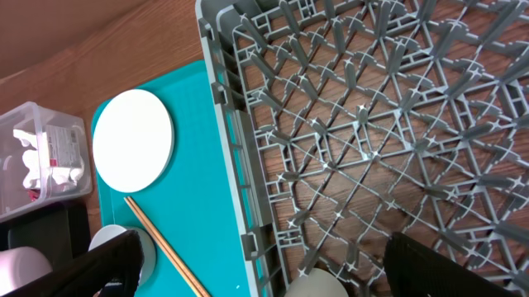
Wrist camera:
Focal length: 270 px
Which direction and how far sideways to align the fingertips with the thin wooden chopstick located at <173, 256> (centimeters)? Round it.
left 15 centimetres
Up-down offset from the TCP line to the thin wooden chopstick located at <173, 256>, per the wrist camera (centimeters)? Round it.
down 28 centimetres
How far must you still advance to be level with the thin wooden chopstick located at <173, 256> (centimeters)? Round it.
25 centimetres
